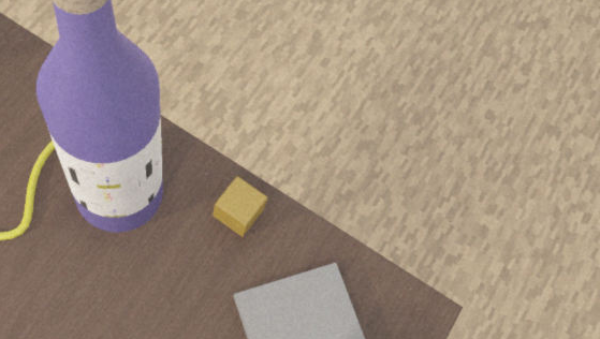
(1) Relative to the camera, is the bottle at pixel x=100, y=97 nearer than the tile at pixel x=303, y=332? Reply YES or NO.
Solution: YES
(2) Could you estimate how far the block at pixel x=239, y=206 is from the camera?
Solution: 58.5 cm
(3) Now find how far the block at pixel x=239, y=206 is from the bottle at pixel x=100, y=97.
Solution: 20.8 cm
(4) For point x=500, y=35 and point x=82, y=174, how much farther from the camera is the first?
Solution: 131.2 cm
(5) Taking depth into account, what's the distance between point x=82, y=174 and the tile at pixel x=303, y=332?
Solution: 22.5 cm
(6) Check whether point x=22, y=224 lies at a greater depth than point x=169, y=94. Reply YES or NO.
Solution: NO
